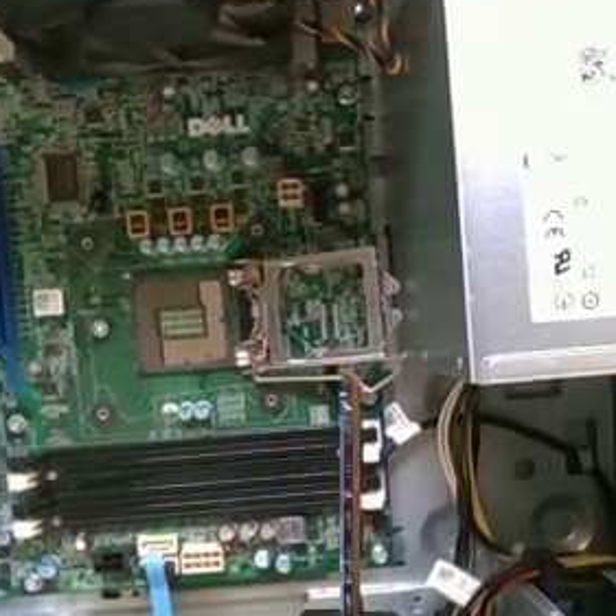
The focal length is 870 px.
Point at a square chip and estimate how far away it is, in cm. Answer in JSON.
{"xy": [178, 310], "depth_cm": 38.3}
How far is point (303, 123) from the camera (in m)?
0.38
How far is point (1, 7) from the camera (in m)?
0.25
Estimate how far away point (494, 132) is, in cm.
23.9
